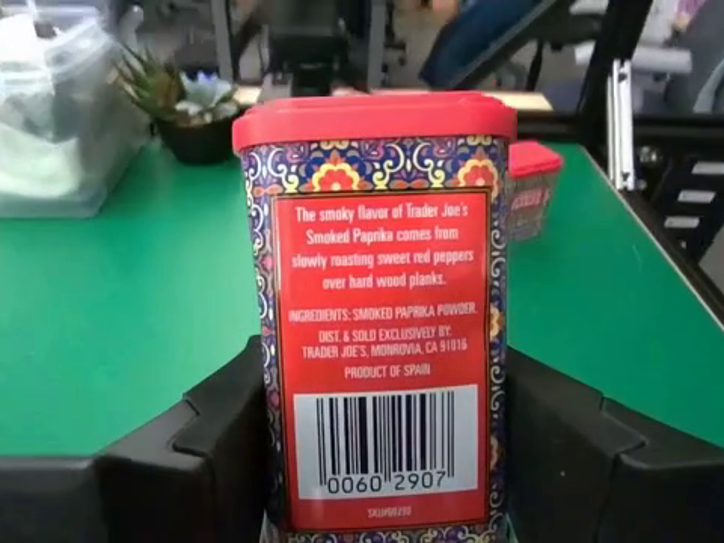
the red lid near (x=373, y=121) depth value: 7.3 centimetres
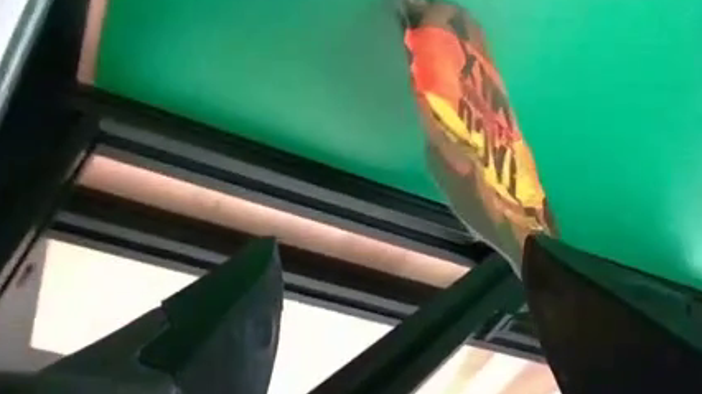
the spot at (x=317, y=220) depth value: 24.7 centimetres
